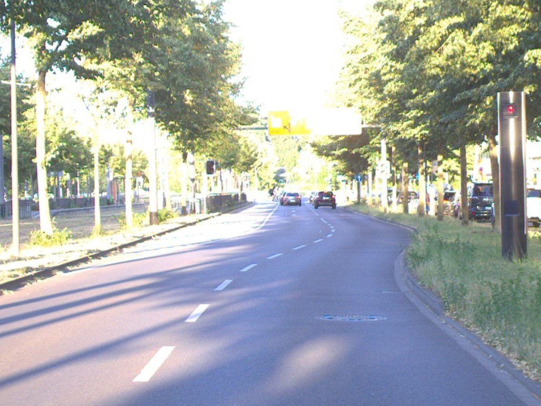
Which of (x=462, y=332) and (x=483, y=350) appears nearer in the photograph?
(x=483, y=350)

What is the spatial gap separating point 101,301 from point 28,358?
25.8 ft

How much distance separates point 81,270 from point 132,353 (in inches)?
601

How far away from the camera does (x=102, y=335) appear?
18.2m

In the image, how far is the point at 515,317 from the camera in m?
16.8

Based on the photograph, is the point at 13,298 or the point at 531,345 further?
the point at 13,298

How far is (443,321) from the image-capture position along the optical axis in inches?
794

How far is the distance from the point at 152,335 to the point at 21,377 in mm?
4295

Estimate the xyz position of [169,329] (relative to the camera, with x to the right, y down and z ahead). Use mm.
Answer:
(-1170, 1453, 19003)

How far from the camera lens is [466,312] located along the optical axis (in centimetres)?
1953

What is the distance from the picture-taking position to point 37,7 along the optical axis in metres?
30.4

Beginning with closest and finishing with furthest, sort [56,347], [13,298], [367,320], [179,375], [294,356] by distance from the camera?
1. [179,375]
2. [294,356]
3. [56,347]
4. [367,320]
5. [13,298]

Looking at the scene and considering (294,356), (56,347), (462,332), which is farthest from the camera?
(462,332)

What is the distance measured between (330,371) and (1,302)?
9412 millimetres

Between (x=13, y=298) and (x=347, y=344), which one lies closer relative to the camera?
(x=347, y=344)

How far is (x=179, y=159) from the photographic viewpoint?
78.9 m

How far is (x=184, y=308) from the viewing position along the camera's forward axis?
22.5 meters

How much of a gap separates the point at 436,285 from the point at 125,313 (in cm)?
558

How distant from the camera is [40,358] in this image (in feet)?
51.8

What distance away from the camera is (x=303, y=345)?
55.7ft

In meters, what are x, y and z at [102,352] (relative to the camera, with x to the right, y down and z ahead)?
(-1.65, 1.47, 16.24)

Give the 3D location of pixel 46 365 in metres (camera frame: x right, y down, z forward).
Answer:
(-2.04, 1.47, 14.98)

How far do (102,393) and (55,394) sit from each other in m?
0.37
